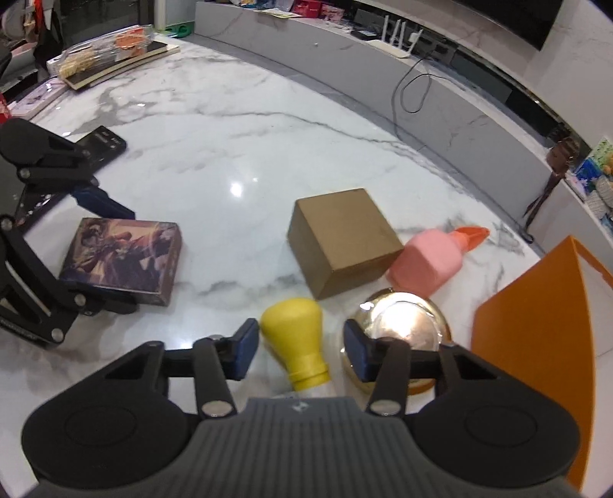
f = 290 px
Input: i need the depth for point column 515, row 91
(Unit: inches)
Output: 37.6 inches
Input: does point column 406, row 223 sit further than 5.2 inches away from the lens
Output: yep
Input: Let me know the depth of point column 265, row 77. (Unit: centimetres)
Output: 39.7 centimetres
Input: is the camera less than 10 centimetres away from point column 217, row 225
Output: nope
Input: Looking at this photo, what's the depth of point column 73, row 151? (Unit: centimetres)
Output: 14.8 centimetres
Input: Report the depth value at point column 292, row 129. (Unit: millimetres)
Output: 316 millimetres
